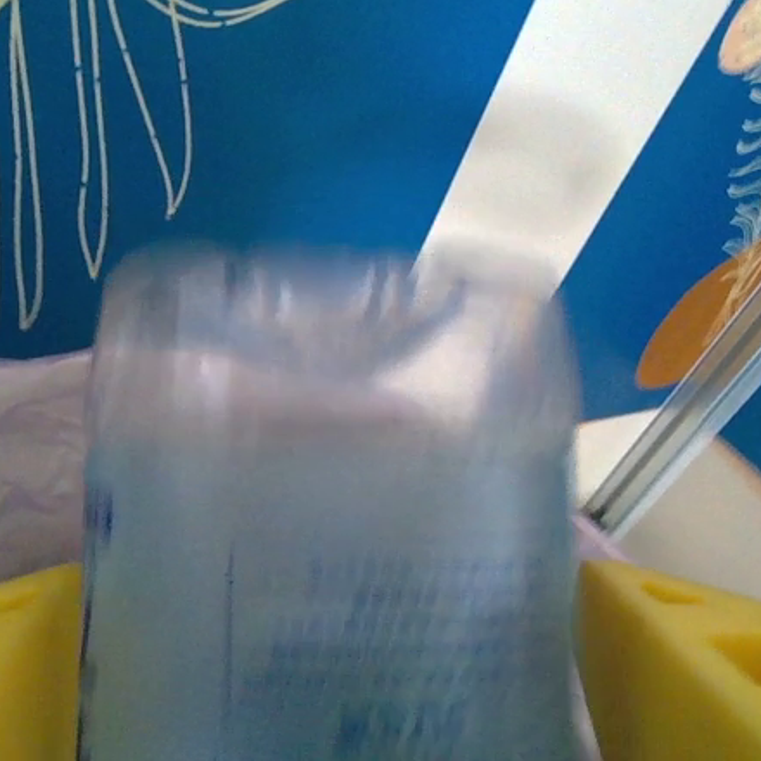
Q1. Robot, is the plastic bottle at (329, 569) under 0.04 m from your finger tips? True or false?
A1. True

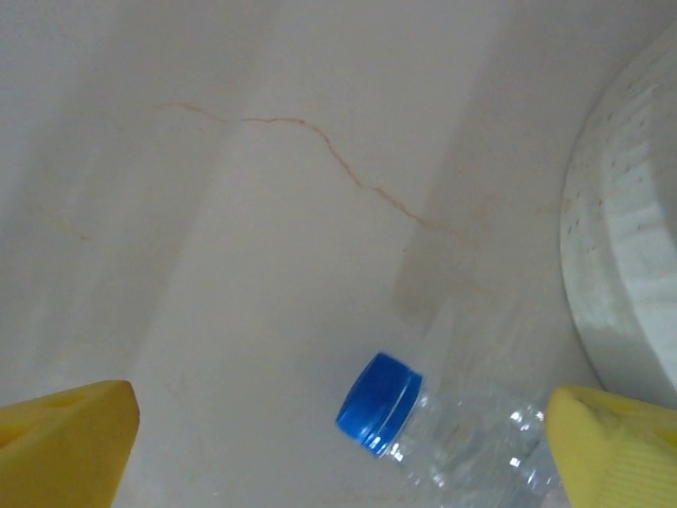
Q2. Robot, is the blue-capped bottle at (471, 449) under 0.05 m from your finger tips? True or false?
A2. False

